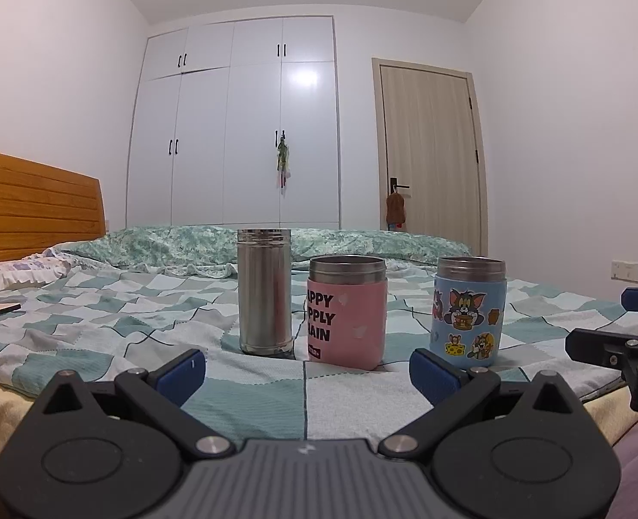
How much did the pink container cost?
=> I can't tell its price from the photo.
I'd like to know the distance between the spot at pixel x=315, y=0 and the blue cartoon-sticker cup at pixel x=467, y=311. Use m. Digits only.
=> 3.18
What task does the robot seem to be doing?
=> Probably picking up a cup
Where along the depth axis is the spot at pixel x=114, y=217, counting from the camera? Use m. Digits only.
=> 2.21
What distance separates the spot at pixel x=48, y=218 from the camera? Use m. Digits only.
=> 1.32
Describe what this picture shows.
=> A black gripper faces a silver, a pink and a blue cup standing on a bed with a checked green and white cover, with a white wardrobe and a wooden door behind.
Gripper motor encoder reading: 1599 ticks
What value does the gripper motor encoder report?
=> 1599 ticks
